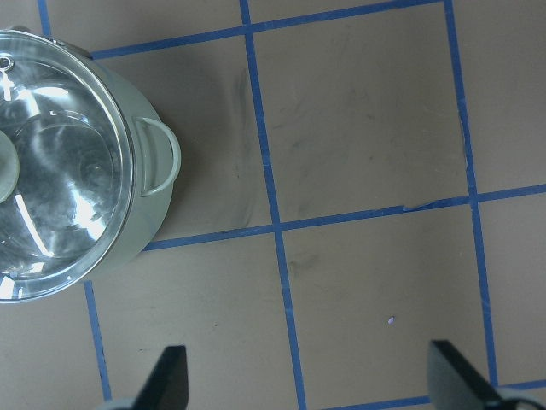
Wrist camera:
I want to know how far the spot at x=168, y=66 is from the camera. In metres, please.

about 0.471 m

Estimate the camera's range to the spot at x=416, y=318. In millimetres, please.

about 481 mm

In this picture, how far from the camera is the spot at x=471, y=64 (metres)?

about 0.459 m

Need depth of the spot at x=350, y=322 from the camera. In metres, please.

about 0.483 m

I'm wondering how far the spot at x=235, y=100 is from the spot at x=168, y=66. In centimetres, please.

about 8.9 cm

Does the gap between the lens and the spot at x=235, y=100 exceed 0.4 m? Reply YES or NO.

YES

